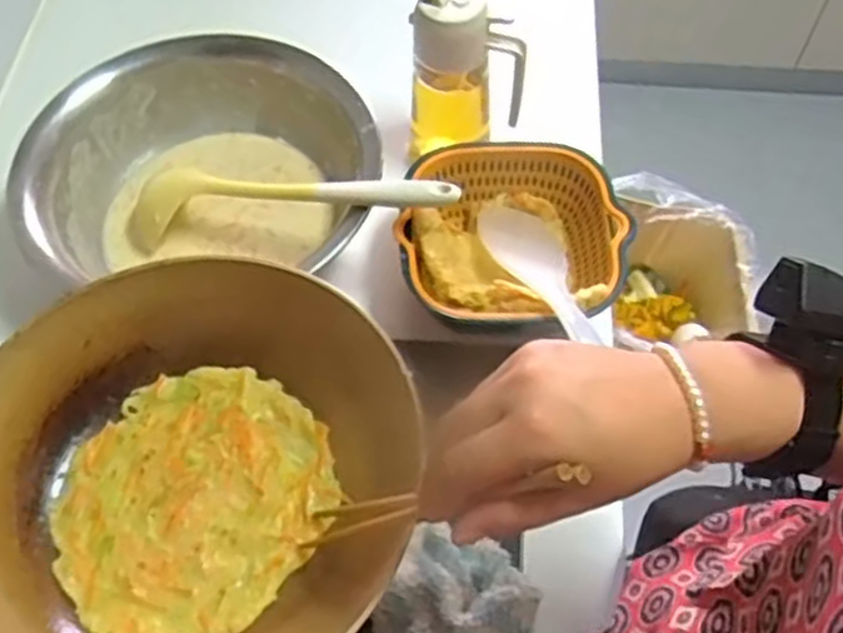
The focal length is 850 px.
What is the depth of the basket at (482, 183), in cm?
71.1
